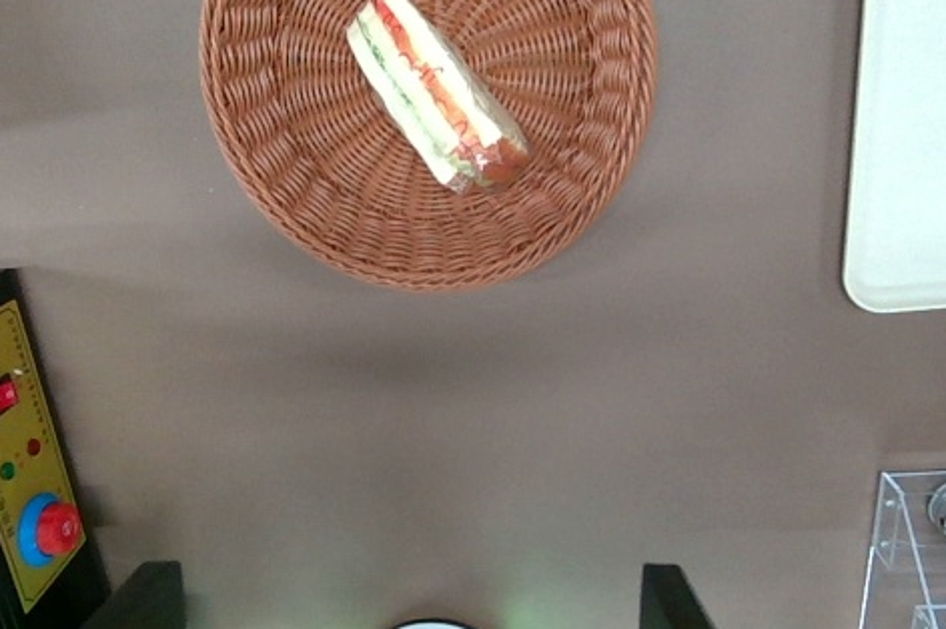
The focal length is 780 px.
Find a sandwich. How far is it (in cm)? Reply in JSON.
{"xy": [437, 85], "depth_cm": 45.9}
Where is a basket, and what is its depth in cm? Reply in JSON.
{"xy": [293, 177], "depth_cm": 55.2}
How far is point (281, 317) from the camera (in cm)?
62.3
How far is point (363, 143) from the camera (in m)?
0.556
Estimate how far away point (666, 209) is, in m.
0.578
